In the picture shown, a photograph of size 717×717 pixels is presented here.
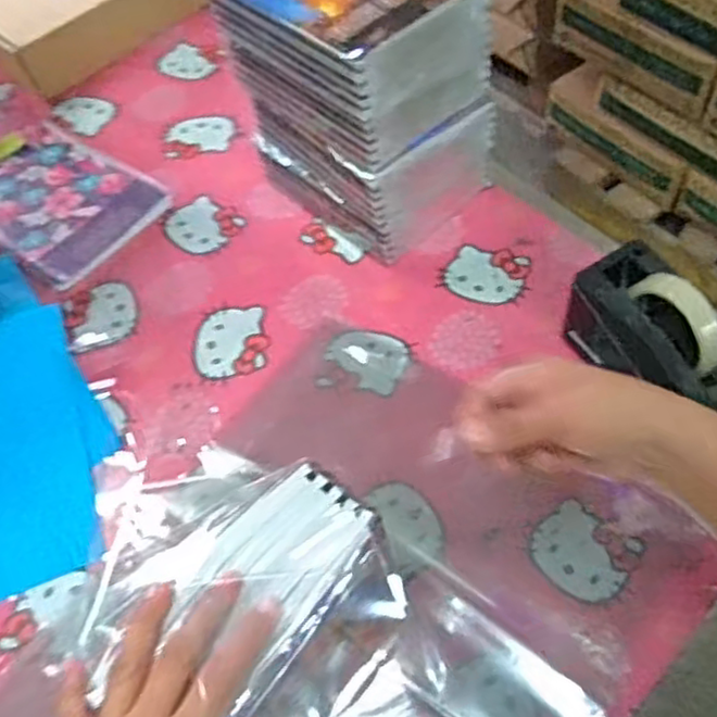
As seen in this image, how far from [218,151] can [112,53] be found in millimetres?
214

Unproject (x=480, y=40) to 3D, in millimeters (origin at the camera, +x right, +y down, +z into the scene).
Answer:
(108, -277, 631)

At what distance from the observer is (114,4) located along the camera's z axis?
3.133ft

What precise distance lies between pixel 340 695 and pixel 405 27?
0.506 metres

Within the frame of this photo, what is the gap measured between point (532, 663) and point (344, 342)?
0.324m

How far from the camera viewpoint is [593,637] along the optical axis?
528 millimetres

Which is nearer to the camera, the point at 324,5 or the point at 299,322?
the point at 324,5

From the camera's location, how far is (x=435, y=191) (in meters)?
0.717

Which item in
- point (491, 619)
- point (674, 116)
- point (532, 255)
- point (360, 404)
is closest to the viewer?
point (491, 619)

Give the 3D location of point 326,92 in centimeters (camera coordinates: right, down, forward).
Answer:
(-2.5, -22.1, 61.5)

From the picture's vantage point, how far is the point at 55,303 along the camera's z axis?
76.3 cm

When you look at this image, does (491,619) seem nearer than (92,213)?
Yes

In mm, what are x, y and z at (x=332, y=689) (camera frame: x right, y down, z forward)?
(-17, 239, 532)

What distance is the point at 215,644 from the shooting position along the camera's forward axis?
1.167 feet

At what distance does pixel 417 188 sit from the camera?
0.697 m

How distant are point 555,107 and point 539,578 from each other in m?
1.473

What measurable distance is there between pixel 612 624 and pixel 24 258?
66.5 centimetres

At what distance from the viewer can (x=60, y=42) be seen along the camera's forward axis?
0.927 m

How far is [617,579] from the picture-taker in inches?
21.40

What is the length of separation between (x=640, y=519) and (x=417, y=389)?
0.219m

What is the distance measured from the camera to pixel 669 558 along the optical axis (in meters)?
0.547

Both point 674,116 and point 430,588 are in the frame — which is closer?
point 430,588

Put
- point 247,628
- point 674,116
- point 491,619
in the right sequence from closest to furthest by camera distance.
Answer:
point 247,628, point 491,619, point 674,116
